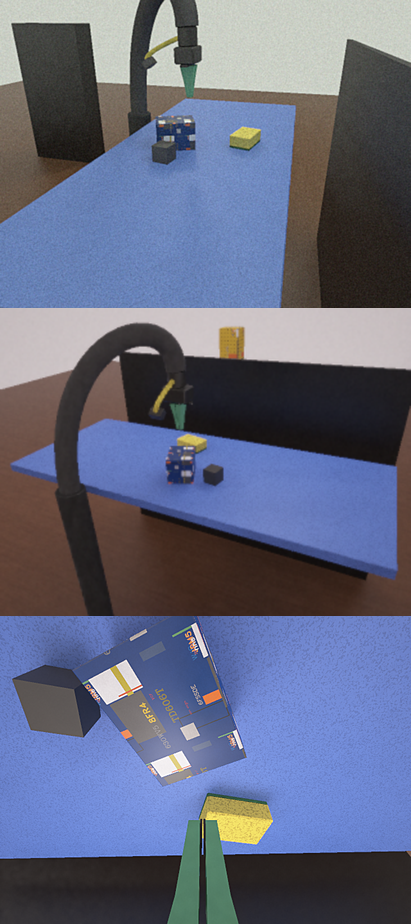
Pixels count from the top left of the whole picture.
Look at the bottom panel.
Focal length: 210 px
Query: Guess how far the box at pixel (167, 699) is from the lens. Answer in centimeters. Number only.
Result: 14.7
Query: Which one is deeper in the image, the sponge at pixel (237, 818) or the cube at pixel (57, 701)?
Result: sponge
